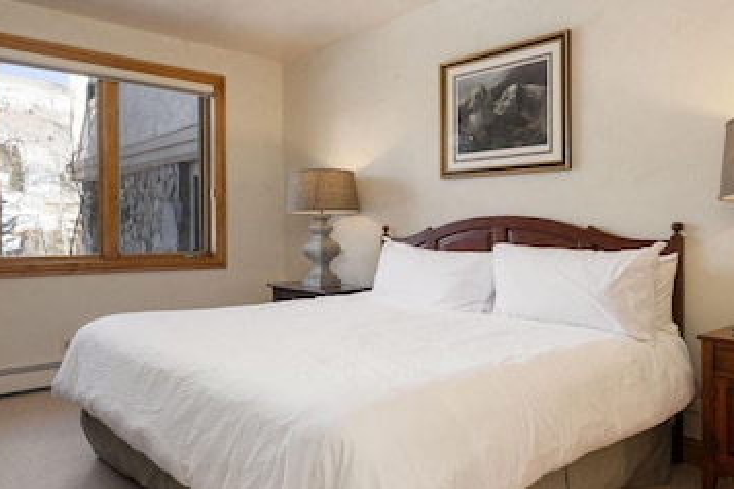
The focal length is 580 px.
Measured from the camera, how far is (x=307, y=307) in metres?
3.08

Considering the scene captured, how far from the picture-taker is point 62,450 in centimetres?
285

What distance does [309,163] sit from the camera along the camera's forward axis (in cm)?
489

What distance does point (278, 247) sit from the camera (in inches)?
202

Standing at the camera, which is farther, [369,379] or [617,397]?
[617,397]

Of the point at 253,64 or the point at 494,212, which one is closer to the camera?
the point at 494,212

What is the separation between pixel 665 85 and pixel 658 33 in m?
0.26

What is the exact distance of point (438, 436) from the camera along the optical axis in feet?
4.82

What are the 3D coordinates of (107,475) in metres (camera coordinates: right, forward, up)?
(-1.19, 2.58, -1.06)

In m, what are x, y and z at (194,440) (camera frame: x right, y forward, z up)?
(-0.51, 1.68, -0.58)

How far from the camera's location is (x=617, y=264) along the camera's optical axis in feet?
8.44

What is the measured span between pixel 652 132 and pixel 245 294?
3.34 meters

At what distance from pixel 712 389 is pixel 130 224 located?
12.6 feet

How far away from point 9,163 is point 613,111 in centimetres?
376

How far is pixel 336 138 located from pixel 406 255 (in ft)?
4.87

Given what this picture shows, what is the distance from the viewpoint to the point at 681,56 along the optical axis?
279 centimetres

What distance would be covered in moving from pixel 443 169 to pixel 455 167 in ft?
0.34

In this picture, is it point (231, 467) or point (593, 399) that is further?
point (593, 399)

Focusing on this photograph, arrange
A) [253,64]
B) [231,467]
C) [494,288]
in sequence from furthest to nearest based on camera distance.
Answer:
1. [253,64]
2. [494,288]
3. [231,467]

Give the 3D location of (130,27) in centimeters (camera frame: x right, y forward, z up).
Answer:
(-175, 415, 160)

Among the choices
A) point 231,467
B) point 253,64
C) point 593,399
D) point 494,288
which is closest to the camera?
point 231,467

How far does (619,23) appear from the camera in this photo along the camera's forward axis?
300cm

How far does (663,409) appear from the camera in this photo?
234 centimetres
